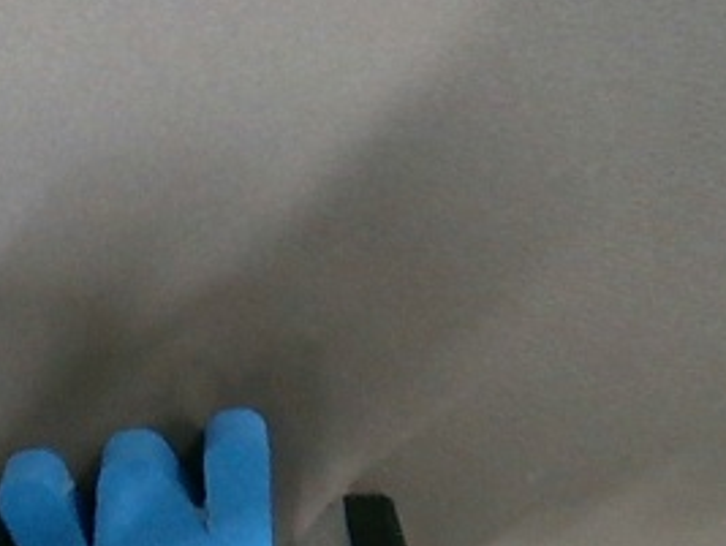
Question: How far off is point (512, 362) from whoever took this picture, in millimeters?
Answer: 154 mm

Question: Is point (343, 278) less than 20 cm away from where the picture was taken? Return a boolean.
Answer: True

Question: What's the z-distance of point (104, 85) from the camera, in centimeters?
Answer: 13.4 cm

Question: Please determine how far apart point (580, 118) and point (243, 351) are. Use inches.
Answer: 2.2 in

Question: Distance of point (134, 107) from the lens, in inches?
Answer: 5.3 in

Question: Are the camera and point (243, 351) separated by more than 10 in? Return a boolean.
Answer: False

